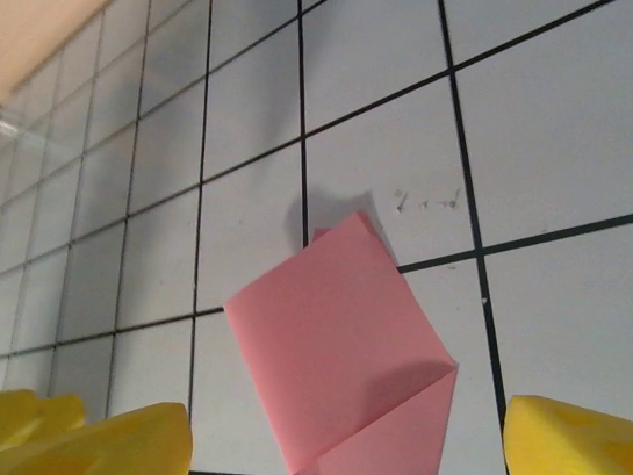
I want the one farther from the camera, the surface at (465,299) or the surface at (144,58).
surface at (144,58)

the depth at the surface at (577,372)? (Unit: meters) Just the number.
0.168

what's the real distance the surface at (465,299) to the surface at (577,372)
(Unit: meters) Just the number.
0.053

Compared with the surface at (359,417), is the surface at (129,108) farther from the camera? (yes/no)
Yes

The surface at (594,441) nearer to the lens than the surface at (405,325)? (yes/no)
Yes

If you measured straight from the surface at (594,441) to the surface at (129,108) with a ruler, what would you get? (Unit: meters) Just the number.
0.478

